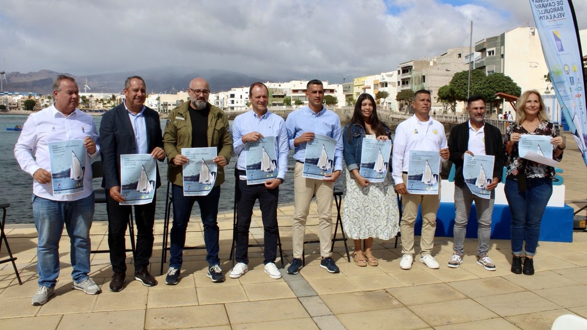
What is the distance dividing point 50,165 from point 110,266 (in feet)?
5.17

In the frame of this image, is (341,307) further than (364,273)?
No

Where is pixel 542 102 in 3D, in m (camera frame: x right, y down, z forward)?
(2.63, -0.66, 4.79)

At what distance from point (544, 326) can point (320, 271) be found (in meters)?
2.18

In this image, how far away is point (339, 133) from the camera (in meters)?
4.97

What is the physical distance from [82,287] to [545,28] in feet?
18.7

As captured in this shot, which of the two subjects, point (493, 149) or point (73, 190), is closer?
point (73, 190)

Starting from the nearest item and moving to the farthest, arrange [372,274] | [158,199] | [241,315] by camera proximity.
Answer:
[241,315] < [372,274] < [158,199]

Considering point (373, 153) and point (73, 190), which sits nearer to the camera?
point (73, 190)

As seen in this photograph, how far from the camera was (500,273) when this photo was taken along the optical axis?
487 cm

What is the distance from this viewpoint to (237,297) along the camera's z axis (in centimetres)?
416

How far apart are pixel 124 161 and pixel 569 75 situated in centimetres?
502

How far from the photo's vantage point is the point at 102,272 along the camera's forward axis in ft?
15.8

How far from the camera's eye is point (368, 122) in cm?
504

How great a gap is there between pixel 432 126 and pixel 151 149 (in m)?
2.98

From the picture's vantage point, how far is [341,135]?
507 centimetres

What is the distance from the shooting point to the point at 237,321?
143 inches

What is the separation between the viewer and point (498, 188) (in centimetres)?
632

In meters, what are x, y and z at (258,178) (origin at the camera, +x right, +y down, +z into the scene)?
(-0.35, 0.14, 4.57)

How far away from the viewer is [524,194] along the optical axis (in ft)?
15.9

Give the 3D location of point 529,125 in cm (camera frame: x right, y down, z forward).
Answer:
(256, -43, 490)

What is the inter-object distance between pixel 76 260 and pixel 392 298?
295cm

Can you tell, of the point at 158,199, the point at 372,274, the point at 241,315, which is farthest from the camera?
the point at 158,199
